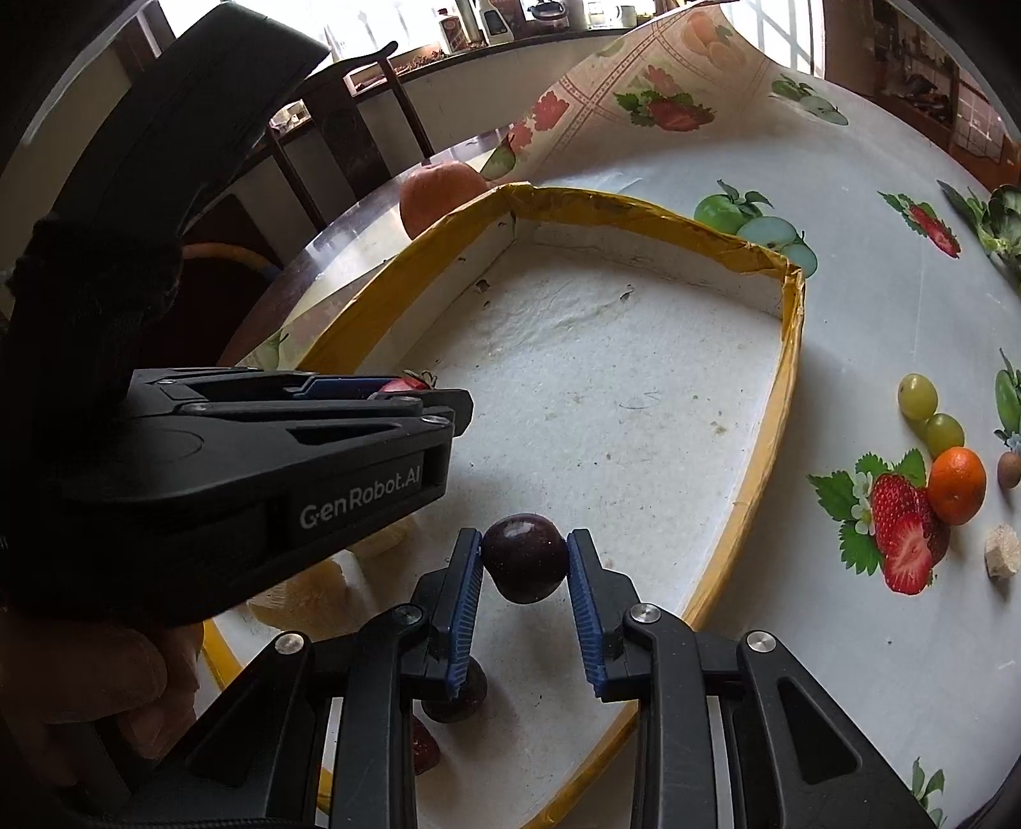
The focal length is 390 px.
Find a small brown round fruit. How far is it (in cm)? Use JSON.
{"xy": [522, 548], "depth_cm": 11.0}
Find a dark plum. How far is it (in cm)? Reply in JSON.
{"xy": [469, 697], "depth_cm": 10.9}
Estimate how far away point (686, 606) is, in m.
0.119
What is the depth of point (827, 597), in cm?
11.1
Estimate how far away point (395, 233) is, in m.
0.374
